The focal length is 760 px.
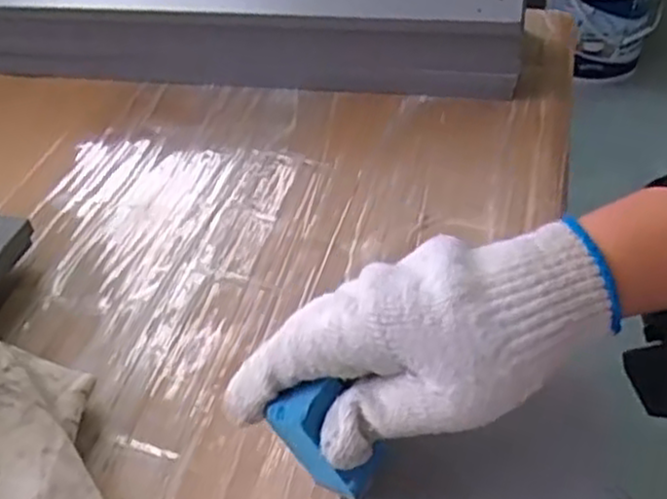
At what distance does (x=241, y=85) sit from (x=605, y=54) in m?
1.858

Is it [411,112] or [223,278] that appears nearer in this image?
[223,278]

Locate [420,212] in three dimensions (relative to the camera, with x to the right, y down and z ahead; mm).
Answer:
(60, -26, 520)

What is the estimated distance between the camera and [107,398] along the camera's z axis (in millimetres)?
430

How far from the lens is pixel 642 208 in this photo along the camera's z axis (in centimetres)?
30.7

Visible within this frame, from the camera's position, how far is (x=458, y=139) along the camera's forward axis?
593mm

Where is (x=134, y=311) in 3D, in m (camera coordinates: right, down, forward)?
(-0.121, 0.038, 0.475)

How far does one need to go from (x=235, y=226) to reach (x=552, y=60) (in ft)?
1.108

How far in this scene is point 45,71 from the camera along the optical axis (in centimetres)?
72.5

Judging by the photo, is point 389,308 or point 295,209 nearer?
point 389,308

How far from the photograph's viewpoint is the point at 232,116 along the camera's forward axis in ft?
2.077

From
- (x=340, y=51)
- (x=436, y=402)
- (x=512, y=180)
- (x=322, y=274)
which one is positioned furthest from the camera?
(x=340, y=51)

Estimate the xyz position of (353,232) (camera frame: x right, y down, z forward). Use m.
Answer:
(0.014, -0.011, 0.510)

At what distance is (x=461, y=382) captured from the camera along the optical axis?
278 mm

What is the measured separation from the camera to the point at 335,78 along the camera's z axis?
2.127 feet

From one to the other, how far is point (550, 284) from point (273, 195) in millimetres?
301

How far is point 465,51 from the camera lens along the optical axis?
0.597 metres

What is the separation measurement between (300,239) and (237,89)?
0.219m

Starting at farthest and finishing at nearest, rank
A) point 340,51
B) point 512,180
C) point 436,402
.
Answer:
1. point 340,51
2. point 512,180
3. point 436,402

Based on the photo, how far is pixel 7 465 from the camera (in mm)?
367

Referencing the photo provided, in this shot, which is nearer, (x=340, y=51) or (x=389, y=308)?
(x=389, y=308)

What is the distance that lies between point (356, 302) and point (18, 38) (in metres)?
0.531

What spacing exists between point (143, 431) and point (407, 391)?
187 mm
